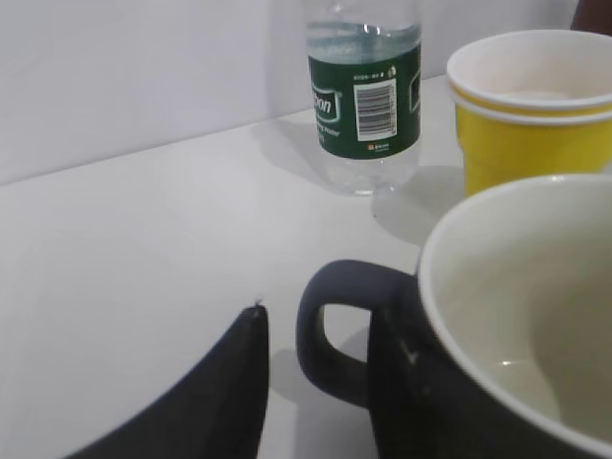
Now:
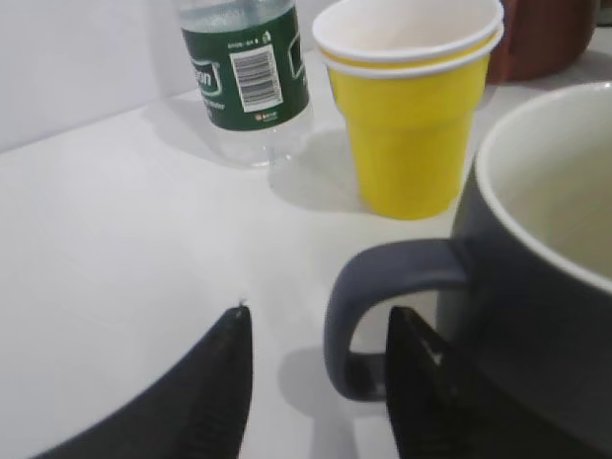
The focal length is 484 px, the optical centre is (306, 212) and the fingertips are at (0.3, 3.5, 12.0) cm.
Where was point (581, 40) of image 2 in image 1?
out of view
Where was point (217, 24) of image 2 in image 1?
[344, 55]
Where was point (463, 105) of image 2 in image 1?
[595, 160]
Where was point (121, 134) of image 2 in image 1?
[231, 150]
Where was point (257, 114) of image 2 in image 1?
[369, 144]
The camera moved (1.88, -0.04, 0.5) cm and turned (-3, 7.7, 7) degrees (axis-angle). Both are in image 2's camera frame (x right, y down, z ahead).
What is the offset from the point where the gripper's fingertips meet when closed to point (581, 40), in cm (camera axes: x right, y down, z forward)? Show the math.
Same point in image 1: out of view, so can't triangulate
Depth ≈ 28.8 cm
Right of the camera ≈ 16.2 cm
Down from the camera ≈ -10.1 cm
Offset = (right, down, depth) - fingertips = (16.2, -10.1, 28.8) - (0.3, 3.5, 12.0) = (15.9, -13.6, 16.8) cm
Would closing now pinch that exact spot? no
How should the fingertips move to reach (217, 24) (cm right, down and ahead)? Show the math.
Same point in image 1: (344, 55)
Lens distortion: small
Without the rotation = (344, 55) rotated by (3, -7.7, -7) degrees = (258, 27)
Shift in x = 258 - 217 = 41 px
Pixels from centre = 258 - 306 = -48 px
Depth = (focal length * move right - pixels from centre * move ahead) / shift = (484 * 1.88 - (-48) * 0.5) / 41 = (909.92 - (-24)) / 41 = 933.92 / 41 = 22.8 cm
Right of the camera = (x - centre x) * depth / focal length = (217 - 306) * 22.8 / 484 = -4.2 cm
Down from the camera = (y - centre y) * depth / focal length = (24 - 212) * 22.8 / 484 = -8.9 cm
Offset = (right, down, depth) - fingertips = (-4.2, -8.9, 22.8) - (0.3, 3.5, 12.0) = (-4.5, -12.4, 10.8) cm
Would closing now pinch that exact spot? no
